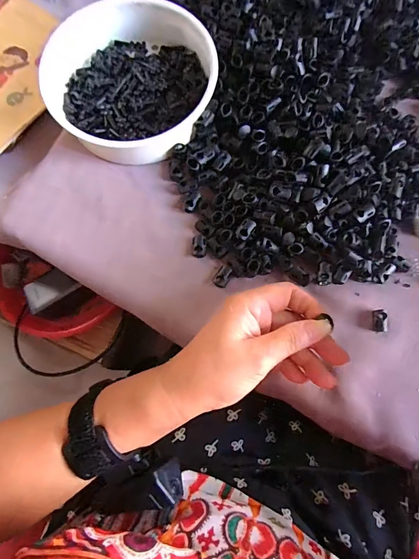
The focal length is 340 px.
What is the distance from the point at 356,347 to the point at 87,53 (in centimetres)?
40.1

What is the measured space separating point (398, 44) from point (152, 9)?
25.1cm

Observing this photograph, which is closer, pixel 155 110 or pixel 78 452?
pixel 78 452

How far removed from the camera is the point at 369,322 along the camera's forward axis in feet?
1.005

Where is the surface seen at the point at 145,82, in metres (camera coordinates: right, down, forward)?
(-0.064, -0.199, 0.357)

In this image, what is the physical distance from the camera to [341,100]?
333 millimetres

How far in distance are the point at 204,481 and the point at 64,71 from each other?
42.6 cm

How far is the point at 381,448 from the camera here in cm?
29.1

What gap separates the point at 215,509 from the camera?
280mm

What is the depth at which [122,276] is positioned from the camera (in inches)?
12.72

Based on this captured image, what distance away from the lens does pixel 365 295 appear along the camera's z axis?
0.312 meters

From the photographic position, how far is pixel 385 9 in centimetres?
35.7

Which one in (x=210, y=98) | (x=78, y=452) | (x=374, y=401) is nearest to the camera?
(x=78, y=452)

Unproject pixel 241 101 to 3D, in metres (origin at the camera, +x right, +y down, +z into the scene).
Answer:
(0.030, -0.168, 0.331)

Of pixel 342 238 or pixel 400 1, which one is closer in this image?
pixel 342 238

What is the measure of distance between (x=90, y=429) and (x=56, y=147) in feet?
0.918

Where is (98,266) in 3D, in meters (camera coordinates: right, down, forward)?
(-0.103, -0.012, 0.324)

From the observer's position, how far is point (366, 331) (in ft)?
1.003

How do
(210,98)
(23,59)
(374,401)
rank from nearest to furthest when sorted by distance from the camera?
(374,401) → (210,98) → (23,59)

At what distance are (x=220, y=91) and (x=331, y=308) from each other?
23.0 cm

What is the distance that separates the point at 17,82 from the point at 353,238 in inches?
15.36

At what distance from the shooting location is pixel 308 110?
0.331 meters
